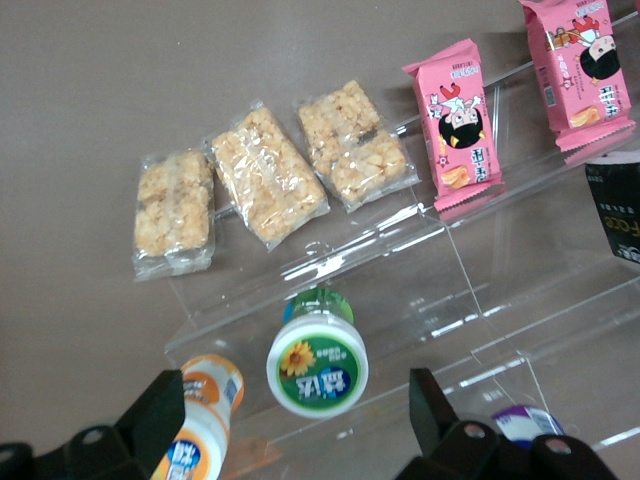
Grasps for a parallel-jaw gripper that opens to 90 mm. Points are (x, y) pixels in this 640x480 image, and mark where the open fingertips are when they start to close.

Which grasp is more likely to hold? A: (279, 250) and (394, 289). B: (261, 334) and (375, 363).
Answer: B

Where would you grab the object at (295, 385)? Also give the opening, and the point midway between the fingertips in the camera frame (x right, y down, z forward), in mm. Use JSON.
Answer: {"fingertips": [[254, 346], [380, 351]], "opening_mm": 77, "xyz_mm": [-4, 66, 234]}

